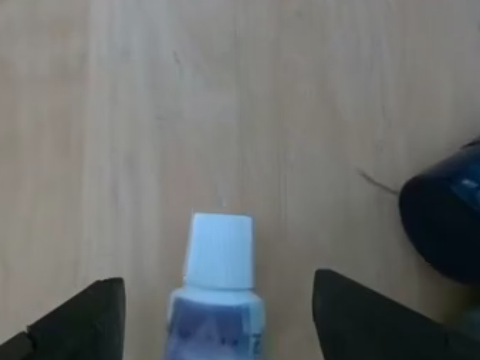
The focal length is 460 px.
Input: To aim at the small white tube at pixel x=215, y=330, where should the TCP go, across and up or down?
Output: Left: 0.0 inches; down: 0.3 inches
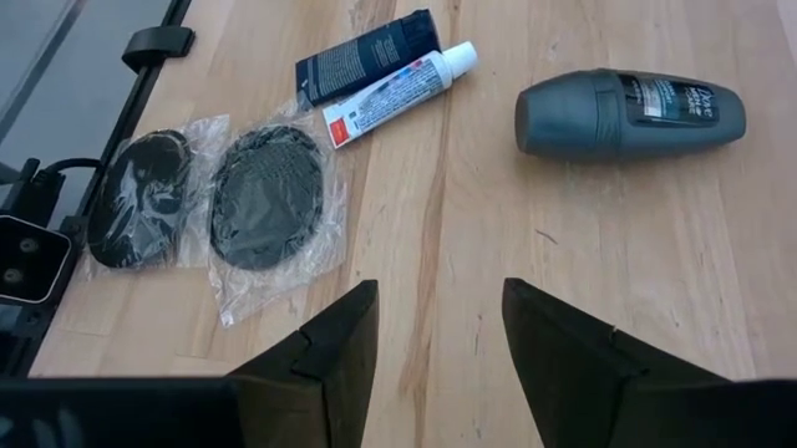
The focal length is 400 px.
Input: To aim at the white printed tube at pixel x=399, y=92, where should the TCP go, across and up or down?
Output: Left: 0.5 inches; up: 1.8 inches
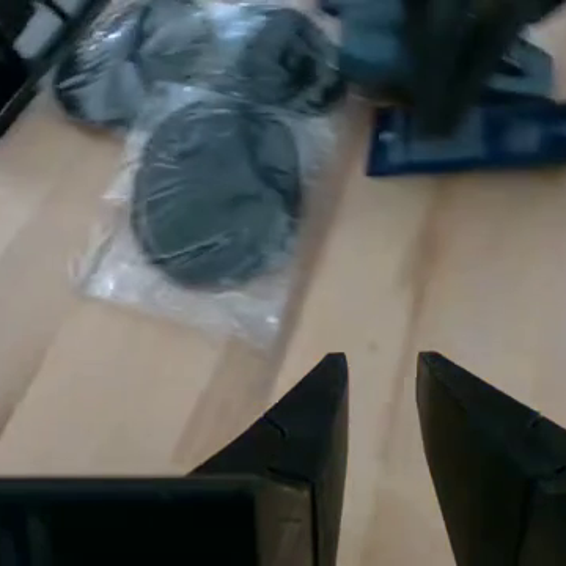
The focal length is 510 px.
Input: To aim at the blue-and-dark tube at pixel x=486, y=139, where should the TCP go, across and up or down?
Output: Right: 2.3 inches; up: 1.5 inches
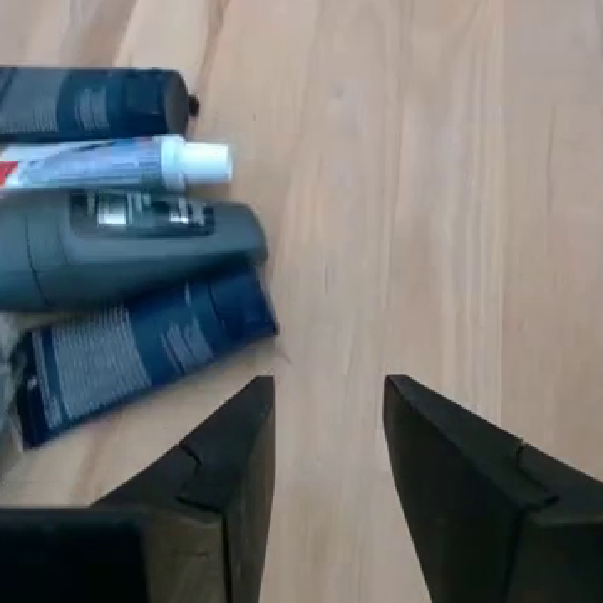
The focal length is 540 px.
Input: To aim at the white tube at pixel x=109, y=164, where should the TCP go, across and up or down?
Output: Left: 3.1 inches; up: 1.3 inches
